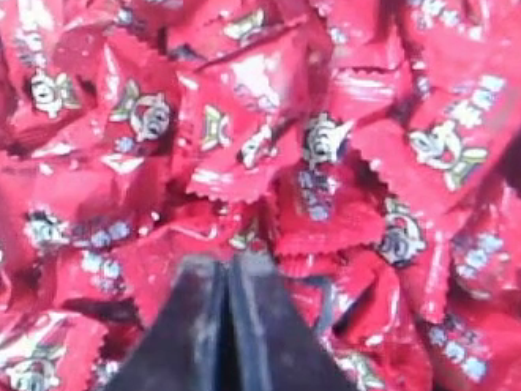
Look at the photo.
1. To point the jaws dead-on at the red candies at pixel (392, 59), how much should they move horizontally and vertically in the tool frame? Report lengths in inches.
right 1.4in; up 0.8in
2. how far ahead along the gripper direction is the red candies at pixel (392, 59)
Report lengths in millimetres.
63mm
